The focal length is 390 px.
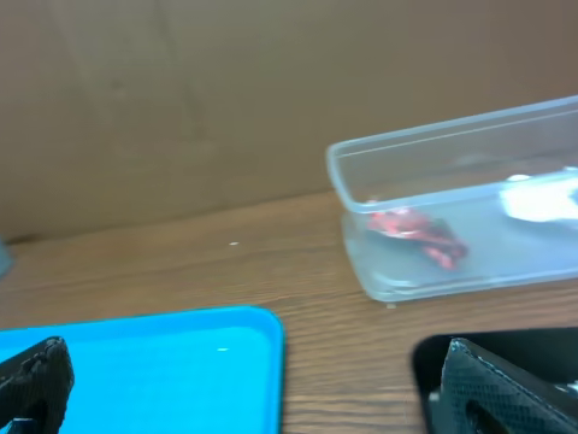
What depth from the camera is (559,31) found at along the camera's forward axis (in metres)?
0.527

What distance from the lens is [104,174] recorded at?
62.3 cm

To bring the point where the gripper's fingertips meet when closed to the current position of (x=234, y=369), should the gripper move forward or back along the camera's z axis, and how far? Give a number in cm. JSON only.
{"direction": "forward", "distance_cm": 23.9}

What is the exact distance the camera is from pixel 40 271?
575mm

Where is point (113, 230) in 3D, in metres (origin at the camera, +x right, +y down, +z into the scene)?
(-0.307, 0.024, 0.660)

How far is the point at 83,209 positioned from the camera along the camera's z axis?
2.151 ft

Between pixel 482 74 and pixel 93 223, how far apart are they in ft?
2.149

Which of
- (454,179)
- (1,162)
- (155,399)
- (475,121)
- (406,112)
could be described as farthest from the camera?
(1,162)

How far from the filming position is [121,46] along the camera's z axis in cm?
52.8

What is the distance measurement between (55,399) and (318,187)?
0.563 meters

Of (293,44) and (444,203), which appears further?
(293,44)

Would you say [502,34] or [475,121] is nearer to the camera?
[475,121]

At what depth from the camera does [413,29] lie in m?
0.523

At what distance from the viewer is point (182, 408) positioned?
30.6cm

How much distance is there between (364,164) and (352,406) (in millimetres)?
290

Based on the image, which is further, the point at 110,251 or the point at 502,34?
the point at 110,251

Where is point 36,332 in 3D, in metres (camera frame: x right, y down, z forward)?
(-0.280, 0.128, 0.409)

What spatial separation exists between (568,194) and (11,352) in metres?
0.559

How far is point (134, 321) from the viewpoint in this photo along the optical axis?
398mm

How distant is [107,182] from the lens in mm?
630

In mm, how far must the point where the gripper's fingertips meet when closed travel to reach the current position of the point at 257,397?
236

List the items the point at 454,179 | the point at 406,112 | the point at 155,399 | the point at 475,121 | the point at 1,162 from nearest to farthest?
the point at 155,399 → the point at 475,121 → the point at 454,179 → the point at 406,112 → the point at 1,162

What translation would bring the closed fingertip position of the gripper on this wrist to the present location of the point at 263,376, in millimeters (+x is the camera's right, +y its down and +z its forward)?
(-13, 97, 227)

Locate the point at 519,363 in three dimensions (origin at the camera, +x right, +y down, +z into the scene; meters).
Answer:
(0.155, 0.099, 0.276)

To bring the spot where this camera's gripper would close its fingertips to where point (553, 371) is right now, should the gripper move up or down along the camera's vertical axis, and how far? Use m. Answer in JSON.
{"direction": "down", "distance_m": 0.069}

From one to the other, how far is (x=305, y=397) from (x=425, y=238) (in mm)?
171

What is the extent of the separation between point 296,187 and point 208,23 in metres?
0.271
